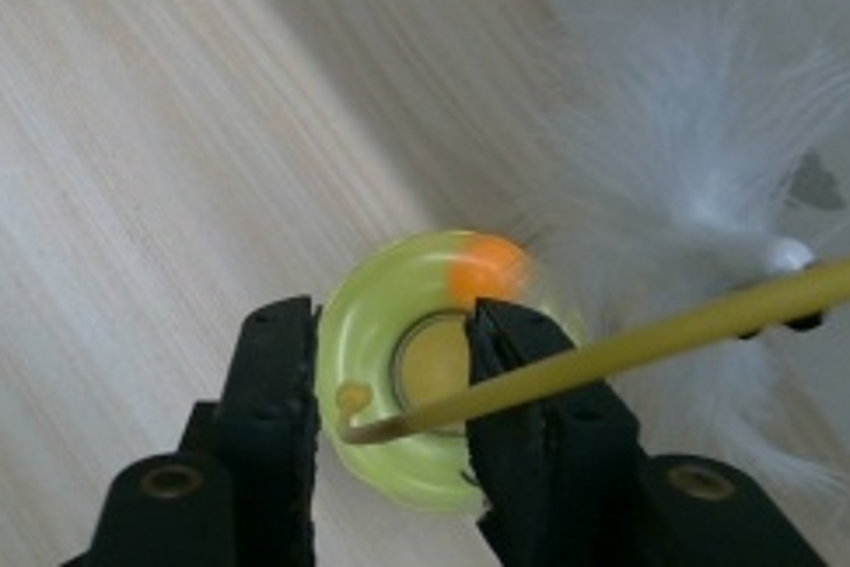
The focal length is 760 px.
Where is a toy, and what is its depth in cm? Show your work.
Pixel: (383, 369)
Endpoints: (384, 490), (436, 233)
Size in pixels = sqrt((436 - 384)**2 + (490 - 233)**2) = 262 px
Real size ~ 8.2 cm
Depth = focal length * real size / size in pixels = 760 * 8.2 / 262 = 23.8 cm
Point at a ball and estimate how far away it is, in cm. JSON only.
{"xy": [487, 267], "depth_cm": 23.0}
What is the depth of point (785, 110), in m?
0.18
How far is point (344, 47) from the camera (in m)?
0.28
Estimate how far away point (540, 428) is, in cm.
8.1
